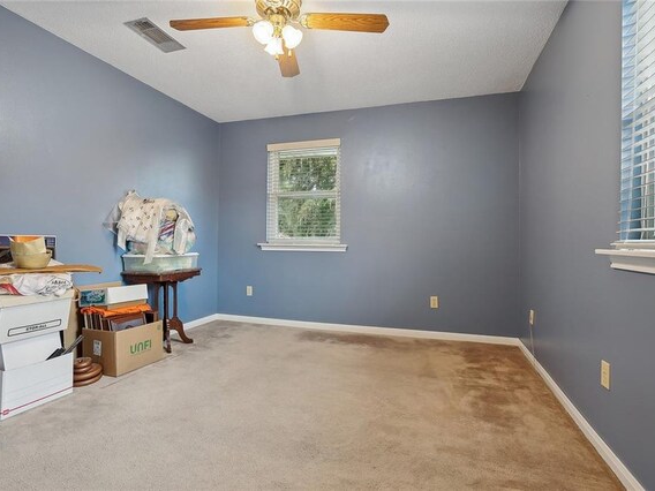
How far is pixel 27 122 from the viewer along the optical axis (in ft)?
7.15

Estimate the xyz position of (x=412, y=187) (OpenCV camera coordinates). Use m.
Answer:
(0.88, -0.61, 3.51)

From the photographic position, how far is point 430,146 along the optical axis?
11.3ft

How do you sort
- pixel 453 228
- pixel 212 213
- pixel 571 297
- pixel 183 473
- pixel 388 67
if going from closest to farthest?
pixel 183 473 < pixel 571 297 < pixel 388 67 < pixel 453 228 < pixel 212 213

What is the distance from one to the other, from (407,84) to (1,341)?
342 centimetres

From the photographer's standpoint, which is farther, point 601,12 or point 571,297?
point 571,297

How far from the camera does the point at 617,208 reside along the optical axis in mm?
1464

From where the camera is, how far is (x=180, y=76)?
2939 mm

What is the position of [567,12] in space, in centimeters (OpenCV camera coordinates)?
(141, -137, 200)

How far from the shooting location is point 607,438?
151 centimetres

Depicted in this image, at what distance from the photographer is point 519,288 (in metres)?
3.19

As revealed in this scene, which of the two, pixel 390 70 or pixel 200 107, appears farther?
pixel 200 107

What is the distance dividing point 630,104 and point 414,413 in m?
1.76

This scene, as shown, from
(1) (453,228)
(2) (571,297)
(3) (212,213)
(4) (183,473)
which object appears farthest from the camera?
(3) (212,213)

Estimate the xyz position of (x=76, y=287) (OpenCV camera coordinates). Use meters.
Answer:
(-1.85, 0.31, 2.44)

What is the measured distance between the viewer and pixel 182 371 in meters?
2.45

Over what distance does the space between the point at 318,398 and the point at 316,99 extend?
9.18ft

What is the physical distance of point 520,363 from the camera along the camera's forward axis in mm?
2706

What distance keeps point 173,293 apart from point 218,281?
1.03 metres

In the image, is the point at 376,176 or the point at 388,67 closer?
the point at 388,67

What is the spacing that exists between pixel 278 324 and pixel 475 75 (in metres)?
3.17

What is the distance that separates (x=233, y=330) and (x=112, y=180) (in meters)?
1.86

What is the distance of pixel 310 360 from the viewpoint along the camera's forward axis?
108 inches
